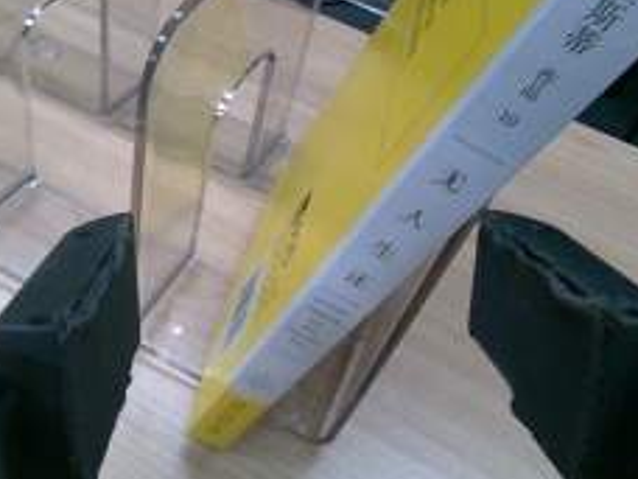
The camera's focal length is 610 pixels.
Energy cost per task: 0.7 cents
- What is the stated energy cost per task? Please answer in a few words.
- 0.7 cents
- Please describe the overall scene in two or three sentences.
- A yellow book with a pale spine bearing Chinese characters is tilted at an angle beside a transparent holder with upright dividers. The holder rests on a light wood-grain surface. Two dark gripper fingers are visible at the left and right sides of the view.
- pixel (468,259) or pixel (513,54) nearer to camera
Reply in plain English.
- Pixel (513,54) is nearer.
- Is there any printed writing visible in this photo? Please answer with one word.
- Yes
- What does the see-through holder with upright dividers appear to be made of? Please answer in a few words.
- Clear plastic or acrylic
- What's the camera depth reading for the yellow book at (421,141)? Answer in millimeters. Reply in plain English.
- The yellow book at (421,141) sits about 106 millimetres away.
